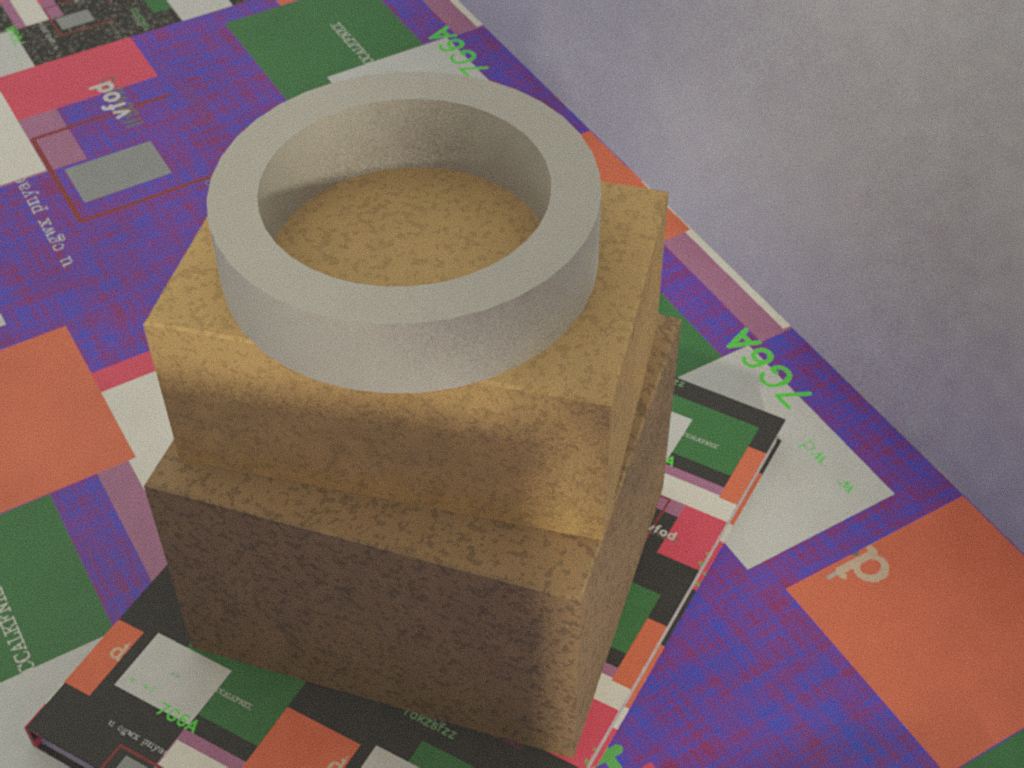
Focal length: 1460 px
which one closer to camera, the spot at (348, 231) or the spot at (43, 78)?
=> The spot at (348, 231).
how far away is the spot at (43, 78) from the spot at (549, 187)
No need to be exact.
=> 42 cm.
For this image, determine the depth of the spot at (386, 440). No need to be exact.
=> 39 cm.
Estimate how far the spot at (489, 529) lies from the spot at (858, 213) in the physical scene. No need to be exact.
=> 21 cm.
